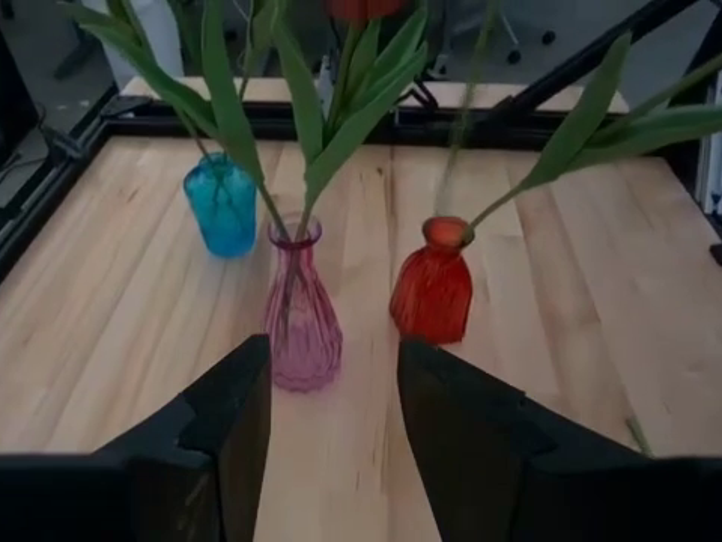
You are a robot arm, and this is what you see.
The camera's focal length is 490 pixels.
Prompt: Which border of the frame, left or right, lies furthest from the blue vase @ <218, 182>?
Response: Right.

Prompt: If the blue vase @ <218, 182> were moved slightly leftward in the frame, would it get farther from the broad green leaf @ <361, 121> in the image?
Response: Yes.

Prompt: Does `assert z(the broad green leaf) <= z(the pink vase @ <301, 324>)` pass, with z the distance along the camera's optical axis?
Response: Yes.

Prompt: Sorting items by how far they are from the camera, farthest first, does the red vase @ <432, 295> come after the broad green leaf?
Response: No.

